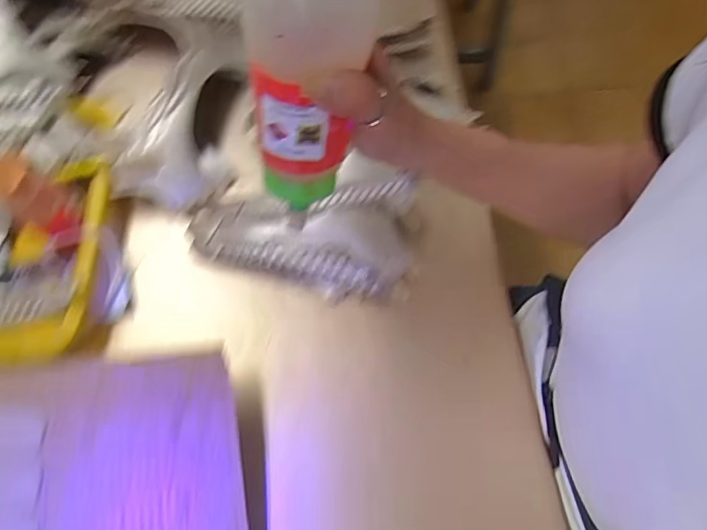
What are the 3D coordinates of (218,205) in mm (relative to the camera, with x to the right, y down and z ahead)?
(-131, -57, 490)

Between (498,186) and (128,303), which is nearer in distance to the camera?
(498,186)

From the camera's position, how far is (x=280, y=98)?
0.252 meters

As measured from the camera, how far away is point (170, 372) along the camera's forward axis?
365 mm

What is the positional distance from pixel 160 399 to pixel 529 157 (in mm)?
307

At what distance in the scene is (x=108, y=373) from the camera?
35.2 centimetres

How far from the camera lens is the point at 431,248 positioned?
46.9cm

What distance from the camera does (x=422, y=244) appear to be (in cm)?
47.0

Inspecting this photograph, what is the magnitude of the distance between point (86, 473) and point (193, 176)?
0.273 metres

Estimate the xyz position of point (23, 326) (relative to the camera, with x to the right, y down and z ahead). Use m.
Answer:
(-0.284, 0.052, 0.422)

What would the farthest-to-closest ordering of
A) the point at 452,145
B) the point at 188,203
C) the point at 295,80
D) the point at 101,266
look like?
the point at 188,203, the point at 101,266, the point at 452,145, the point at 295,80

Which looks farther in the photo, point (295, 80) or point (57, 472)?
point (57, 472)

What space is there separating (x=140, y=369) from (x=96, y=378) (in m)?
0.029

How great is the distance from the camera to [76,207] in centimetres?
43.4

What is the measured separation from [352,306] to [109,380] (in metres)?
0.204

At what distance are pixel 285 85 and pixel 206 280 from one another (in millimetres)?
259

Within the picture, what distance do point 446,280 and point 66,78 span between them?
41.8 cm

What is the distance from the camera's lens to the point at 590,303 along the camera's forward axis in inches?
11.62

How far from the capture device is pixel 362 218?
460 millimetres

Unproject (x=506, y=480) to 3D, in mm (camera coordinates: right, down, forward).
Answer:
(133, 190, 469)

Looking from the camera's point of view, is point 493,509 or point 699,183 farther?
point 493,509

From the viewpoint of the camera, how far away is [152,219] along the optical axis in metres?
0.480

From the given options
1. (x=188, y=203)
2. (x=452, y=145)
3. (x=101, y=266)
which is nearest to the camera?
(x=452, y=145)
